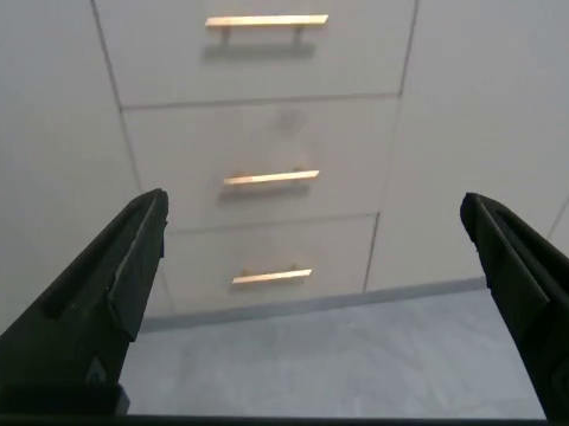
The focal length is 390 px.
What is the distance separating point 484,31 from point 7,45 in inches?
25.89

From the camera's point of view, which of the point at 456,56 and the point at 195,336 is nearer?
the point at 456,56

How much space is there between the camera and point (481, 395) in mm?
780

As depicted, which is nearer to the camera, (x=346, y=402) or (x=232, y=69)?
(x=232, y=69)

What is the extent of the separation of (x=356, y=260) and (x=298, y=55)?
1.536 feet

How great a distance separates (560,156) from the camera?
0.768 m

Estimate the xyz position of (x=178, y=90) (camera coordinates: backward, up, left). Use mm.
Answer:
(-552, 175, 151)

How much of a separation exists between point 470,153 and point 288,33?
1.358 ft

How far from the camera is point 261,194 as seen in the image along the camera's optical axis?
69.2 cm

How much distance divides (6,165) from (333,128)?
500mm

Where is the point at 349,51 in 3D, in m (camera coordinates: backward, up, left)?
(-0.565, 0.237, -0.094)

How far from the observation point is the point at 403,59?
1.928ft

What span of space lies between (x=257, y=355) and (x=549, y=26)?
793 mm

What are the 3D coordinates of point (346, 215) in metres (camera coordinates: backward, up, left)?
(-0.765, -0.006, -0.122)

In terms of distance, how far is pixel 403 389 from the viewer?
0.786 m

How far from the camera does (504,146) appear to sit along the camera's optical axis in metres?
0.725

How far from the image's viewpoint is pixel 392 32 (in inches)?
22.03

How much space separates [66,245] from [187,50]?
1.345 ft

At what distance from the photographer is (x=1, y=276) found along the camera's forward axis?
0.704 metres

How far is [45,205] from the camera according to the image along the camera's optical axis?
62.9 centimetres

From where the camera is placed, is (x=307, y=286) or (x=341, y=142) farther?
(x=307, y=286)
